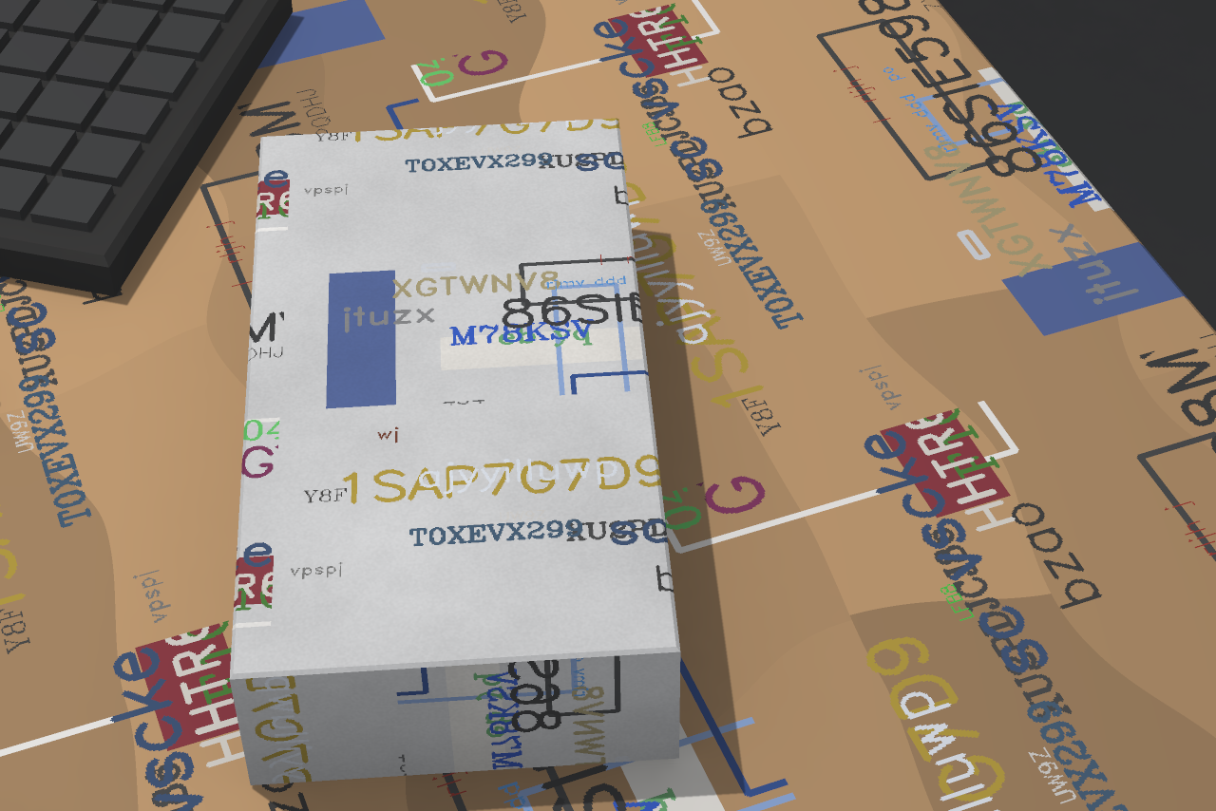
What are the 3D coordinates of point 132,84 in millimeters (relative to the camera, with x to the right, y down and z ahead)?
(-131, -88, 655)

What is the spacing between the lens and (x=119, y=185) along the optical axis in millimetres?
629

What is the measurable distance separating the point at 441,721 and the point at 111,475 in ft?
0.410

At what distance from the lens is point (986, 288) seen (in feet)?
2.023

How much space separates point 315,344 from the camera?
550mm

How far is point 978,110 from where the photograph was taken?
0.670 m

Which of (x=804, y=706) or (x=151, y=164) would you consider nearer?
(x=804, y=706)

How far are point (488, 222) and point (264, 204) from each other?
0.184 ft

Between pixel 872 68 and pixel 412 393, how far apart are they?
0.694 ft

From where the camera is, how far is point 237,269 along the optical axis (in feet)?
2.053

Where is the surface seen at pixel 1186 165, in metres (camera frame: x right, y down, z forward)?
(0.477, -0.198, 1.965)

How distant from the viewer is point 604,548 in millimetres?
504

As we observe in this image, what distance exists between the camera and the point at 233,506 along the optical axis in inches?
22.24

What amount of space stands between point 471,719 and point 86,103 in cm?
24.2

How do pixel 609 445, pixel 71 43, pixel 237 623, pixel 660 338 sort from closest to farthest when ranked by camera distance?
pixel 237 623, pixel 609 445, pixel 660 338, pixel 71 43

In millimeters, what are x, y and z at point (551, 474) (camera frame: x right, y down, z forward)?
(-12, 15, 520)

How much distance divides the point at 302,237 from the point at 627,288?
0.081 m

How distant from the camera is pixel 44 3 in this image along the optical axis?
0.684 metres

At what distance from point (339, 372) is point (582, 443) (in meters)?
0.060

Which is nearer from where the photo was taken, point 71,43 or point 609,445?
point 609,445

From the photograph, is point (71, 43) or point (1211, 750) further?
point (71, 43)

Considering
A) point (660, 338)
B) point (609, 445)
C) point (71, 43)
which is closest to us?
point (609, 445)

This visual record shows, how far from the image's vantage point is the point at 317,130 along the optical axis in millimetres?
667
